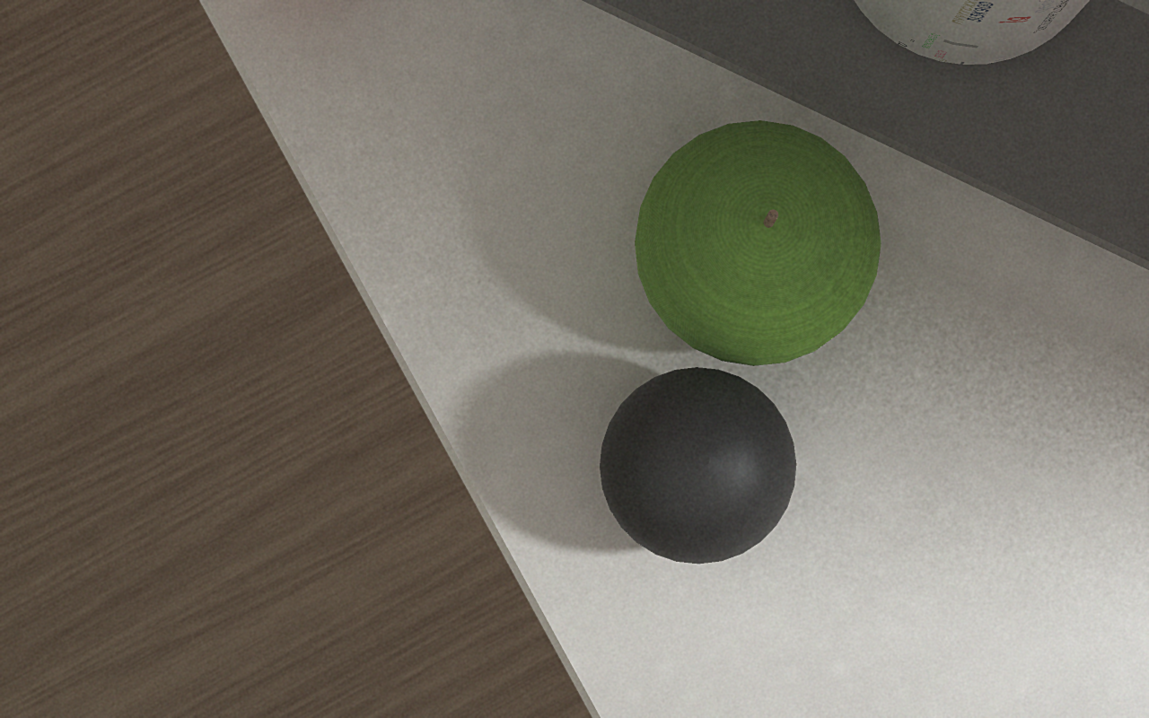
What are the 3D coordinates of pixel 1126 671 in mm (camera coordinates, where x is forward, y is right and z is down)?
(498, 146, 83)

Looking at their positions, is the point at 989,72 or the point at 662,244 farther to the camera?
the point at 989,72

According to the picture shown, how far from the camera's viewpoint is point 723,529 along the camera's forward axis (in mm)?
459

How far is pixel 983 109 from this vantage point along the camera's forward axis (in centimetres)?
50.6

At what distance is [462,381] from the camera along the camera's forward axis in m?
0.506

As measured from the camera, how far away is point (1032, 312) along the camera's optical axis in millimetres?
508

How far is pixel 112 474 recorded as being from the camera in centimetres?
126.1

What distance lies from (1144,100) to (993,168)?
45 millimetres

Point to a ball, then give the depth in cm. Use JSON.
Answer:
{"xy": [697, 465], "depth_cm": 45.3}

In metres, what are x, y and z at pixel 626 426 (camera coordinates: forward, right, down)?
(0.465, 0.013, 0.017)

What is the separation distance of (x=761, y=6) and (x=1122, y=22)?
98 millimetres

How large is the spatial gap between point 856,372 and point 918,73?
0.271 feet

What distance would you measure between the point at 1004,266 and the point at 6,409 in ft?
2.979

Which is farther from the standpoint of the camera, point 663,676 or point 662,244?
point 663,676

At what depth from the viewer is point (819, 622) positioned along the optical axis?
499mm

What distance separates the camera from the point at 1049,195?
50.4 cm

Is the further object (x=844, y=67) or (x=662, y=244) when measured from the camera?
(x=844, y=67)

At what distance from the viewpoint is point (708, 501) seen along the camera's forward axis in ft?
1.492
